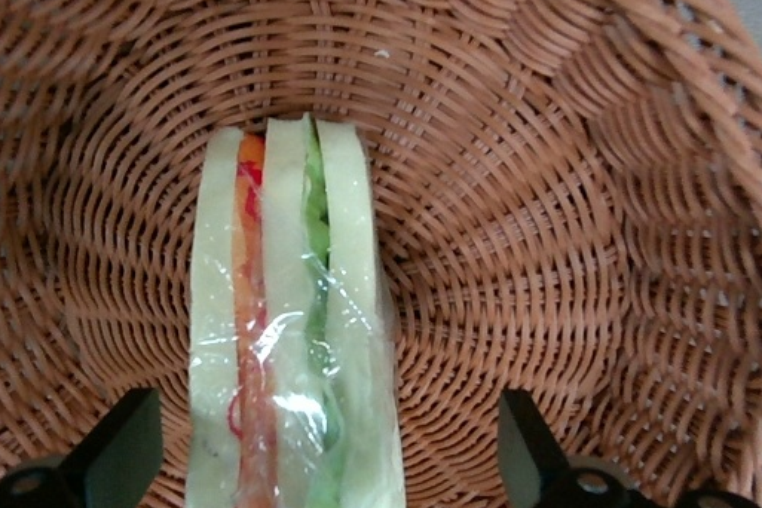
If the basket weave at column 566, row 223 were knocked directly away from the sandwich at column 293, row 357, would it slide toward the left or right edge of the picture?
right
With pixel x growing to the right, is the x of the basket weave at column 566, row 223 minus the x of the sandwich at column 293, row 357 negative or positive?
positive
